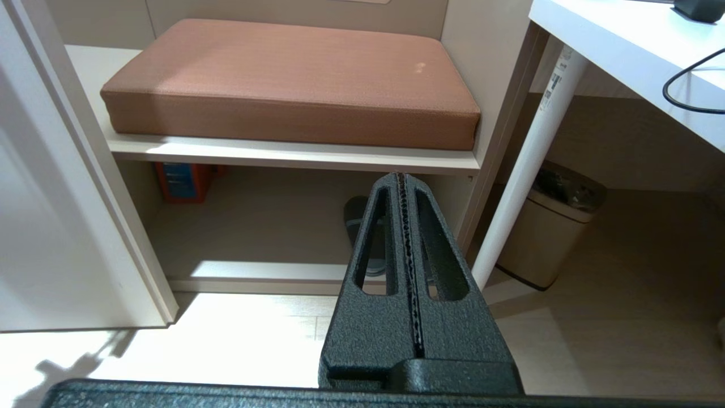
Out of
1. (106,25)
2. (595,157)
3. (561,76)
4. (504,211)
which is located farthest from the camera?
(595,157)

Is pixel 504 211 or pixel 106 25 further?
pixel 106 25

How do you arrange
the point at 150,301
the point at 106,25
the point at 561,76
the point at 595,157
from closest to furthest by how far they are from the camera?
the point at 561,76 < the point at 150,301 < the point at 106,25 < the point at 595,157

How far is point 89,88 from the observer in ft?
2.513

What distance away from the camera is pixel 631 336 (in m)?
0.904

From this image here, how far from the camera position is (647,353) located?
875 mm

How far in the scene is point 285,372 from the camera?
77.7 cm

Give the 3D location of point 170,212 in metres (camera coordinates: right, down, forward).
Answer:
(-0.536, 0.022, 1.006)

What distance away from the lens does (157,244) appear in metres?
0.926

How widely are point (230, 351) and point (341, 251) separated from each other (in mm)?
347

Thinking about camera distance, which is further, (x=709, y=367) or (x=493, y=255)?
(x=709, y=367)

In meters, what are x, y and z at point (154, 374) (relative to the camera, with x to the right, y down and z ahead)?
(-0.435, 0.353, 0.749)

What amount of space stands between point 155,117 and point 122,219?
18.8cm

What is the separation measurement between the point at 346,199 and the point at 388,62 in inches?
17.16

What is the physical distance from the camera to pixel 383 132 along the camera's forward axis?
0.679 meters

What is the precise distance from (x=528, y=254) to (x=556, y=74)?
561 mm

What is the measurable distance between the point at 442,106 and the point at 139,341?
80.9 centimetres

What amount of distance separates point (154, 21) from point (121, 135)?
452 millimetres

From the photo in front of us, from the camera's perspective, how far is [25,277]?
2.247ft

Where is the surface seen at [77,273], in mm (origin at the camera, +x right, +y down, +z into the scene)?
(-547, 133, 689)

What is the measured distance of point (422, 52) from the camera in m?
0.856

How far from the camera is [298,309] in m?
0.891

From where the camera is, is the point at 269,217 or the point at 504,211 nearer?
the point at 504,211
